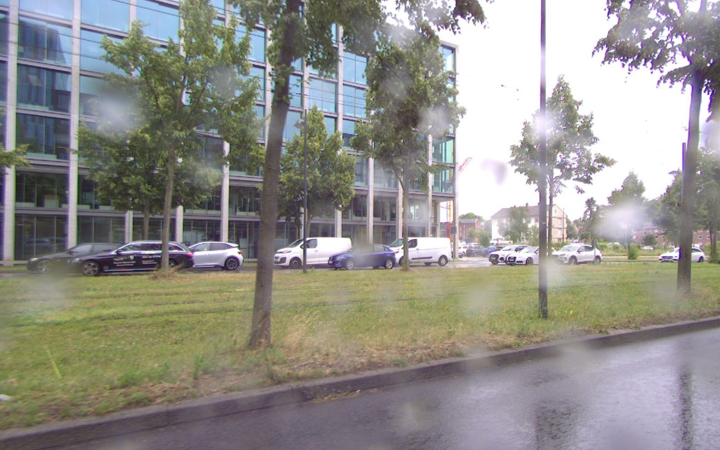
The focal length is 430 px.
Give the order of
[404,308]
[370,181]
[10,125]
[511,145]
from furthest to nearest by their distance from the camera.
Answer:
[370,181] > [10,125] > [511,145] > [404,308]

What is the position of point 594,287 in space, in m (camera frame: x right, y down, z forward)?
(6.77, 1.73, 12.33)

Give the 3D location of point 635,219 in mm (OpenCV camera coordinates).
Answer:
(30823, -649, 47793)

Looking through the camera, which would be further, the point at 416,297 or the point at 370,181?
the point at 370,181

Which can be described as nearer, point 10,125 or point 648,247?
point 10,125

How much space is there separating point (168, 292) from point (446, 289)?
672 centimetres

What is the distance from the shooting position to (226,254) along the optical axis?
941 inches

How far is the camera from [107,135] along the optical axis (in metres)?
25.2

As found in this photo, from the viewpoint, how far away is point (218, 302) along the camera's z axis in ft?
28.1

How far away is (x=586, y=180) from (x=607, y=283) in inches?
565

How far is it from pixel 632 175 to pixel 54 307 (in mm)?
56199

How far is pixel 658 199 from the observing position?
5513 centimetres

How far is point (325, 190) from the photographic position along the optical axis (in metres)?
30.5

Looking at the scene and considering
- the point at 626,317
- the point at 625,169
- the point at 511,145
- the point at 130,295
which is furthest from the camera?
the point at 625,169

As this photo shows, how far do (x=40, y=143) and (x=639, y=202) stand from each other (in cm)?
5745

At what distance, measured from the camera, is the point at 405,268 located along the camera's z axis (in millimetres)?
19171

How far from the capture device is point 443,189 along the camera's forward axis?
5110cm

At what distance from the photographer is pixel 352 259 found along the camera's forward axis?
2404 centimetres

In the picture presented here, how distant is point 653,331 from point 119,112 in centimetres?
1575

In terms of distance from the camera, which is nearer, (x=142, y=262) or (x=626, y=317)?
(x=626, y=317)

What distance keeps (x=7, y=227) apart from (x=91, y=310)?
31352 mm

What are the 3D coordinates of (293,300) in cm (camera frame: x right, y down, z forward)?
(-139, 152, 896)

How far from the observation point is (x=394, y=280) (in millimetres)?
13122
